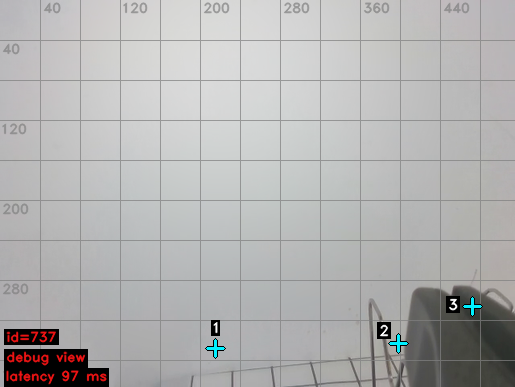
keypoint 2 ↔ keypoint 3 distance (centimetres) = 53.5
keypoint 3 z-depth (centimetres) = 9.8
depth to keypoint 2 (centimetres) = 59.5
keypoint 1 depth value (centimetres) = 58.6
